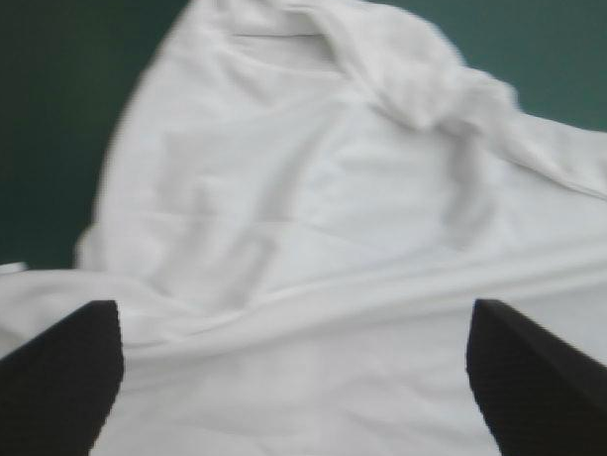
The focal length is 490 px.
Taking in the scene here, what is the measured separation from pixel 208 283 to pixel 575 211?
25.8 centimetres

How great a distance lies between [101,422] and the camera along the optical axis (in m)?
0.11

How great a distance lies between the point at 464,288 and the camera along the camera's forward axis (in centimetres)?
33.5

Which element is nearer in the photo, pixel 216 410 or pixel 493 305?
pixel 493 305

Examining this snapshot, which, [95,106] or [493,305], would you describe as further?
[95,106]

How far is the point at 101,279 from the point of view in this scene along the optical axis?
1.013 ft

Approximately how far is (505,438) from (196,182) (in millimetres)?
266

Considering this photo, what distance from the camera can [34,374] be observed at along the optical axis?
8.4cm

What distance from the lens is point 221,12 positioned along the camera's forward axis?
0.35 m

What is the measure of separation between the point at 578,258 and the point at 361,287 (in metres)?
0.15

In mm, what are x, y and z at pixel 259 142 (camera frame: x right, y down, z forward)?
(-31, -61, 342)

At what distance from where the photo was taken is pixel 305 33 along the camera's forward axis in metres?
0.36

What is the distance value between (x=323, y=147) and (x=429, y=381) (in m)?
0.17

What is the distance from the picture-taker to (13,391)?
0.257ft

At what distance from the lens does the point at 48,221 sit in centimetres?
33.0

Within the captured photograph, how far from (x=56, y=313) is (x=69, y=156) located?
109 mm

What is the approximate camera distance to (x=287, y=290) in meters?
0.32

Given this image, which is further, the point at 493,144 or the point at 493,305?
the point at 493,144

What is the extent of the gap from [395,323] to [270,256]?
0.09 m

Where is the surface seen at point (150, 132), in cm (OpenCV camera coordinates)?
(-10.7, -6.7, 33.9)

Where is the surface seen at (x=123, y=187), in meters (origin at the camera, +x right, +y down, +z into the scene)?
(-0.122, -0.027, 0.330)
